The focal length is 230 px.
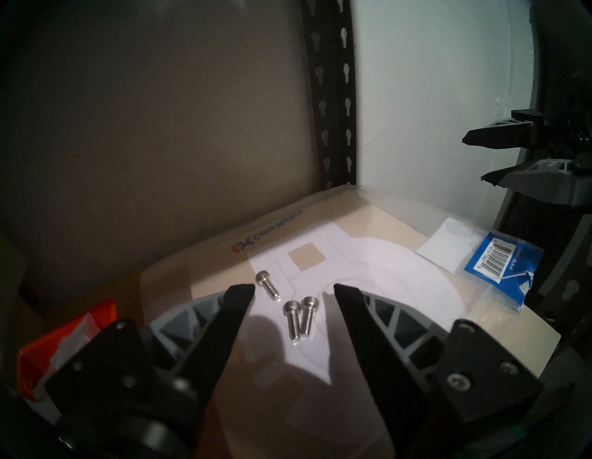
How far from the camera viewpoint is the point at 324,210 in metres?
0.22

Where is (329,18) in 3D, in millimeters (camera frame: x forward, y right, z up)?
(207, 38, 226)

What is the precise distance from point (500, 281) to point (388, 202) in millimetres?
118

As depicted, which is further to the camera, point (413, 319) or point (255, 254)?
point (255, 254)

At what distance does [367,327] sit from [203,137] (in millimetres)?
240

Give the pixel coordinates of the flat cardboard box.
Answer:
[500, 339]

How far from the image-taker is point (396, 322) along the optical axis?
3.33 inches

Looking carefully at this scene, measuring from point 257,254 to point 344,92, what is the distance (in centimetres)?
21.4

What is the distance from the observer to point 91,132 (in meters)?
0.18

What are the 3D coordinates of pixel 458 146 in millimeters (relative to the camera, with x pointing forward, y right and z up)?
(479, 387, 193)

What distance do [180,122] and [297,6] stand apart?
177 millimetres

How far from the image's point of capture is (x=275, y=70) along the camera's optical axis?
0.23 m

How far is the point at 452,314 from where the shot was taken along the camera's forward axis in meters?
0.12

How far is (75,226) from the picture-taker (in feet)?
0.68

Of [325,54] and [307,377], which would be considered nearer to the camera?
[307,377]

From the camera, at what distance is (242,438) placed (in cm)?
8.6

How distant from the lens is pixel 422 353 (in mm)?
69

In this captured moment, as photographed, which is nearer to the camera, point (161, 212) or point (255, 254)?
point (255, 254)
